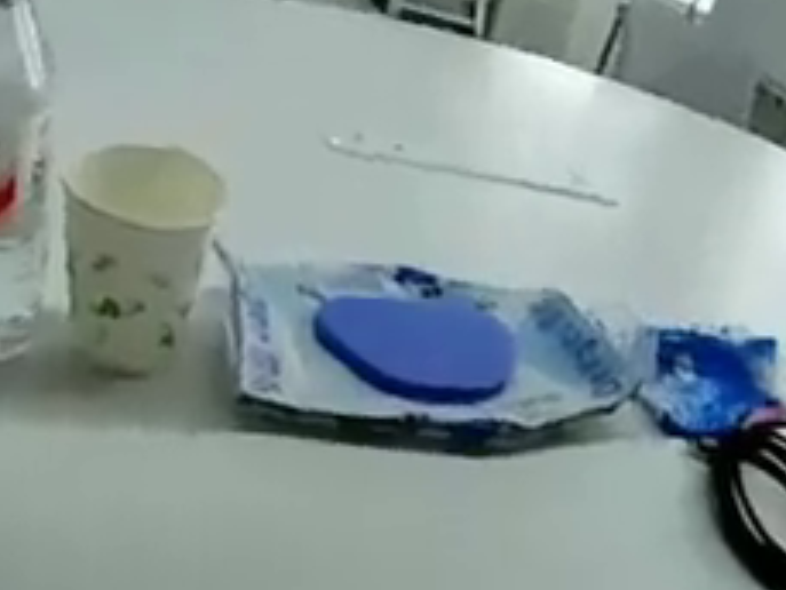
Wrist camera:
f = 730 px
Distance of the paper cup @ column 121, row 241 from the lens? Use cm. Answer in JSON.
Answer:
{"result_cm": 25.7}
